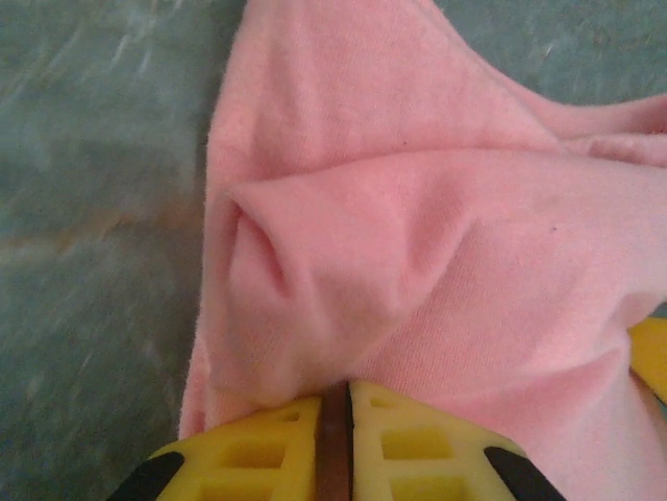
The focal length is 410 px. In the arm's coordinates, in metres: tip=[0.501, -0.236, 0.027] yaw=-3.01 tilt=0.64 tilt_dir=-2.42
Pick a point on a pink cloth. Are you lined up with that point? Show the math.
Pink cloth: pixel (439, 234)
Going straight down, the gripper lands at: (333, 403)
Error right in the picture ≈ 0.022 m
Error up in the picture ≈ 0.038 m
Picture right, in the arm's axes = (cos(yaw), sin(yaw)) = (cos(-3.01), sin(-3.01)) = (-0.991, -0.131)
Picture up, in the arm's axes = (-sin(yaw), cos(yaw)) = (0.131, -0.991)
Move = error right × picture right + error up × picture up = 0.022 × (-0.991, -0.131) + 0.038 × (0.131, -0.991) = (-0.017, -0.041) m
Target = tip + move = (0.501, -0.236) + (-0.017, -0.041) = (0.484, -0.277) m
Distance to move = √((-0.017)² + (-0.041)²) = 0.044 m
Lined up (within 0.02 m)? 0.044 ≥ 0.02, so no
